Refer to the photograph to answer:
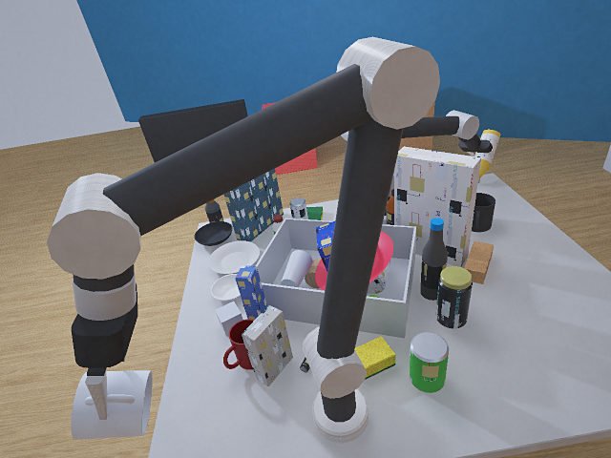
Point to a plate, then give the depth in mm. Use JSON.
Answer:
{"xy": [233, 257], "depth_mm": 1280}

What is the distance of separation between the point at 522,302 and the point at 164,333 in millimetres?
1781

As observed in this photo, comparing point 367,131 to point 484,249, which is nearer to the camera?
point 367,131

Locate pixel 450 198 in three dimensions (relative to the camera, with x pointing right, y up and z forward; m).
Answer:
(0.378, 0.078, 1.009)

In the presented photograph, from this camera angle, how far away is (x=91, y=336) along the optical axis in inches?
17.26

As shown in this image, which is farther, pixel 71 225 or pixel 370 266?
pixel 370 266

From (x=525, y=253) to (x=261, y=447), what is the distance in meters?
0.89

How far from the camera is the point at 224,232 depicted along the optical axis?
1.41 m

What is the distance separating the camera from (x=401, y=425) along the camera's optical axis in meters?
0.76

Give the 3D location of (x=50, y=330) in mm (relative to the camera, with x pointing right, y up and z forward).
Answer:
(-1484, -591, 2245)

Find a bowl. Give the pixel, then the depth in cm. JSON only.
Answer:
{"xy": [213, 233], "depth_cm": 141.4}

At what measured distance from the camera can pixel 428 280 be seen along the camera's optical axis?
0.99 metres

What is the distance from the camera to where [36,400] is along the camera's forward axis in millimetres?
1861

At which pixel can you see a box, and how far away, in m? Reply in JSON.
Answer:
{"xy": [479, 260], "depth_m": 1.059}

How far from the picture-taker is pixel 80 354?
0.45m

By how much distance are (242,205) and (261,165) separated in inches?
33.52

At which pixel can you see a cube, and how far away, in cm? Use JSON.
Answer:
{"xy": [228, 316], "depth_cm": 99.2}

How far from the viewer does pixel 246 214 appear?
4.244 ft

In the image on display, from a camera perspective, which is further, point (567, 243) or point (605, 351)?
point (567, 243)

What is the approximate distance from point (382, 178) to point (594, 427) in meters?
0.65

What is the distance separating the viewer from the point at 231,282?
1.17m
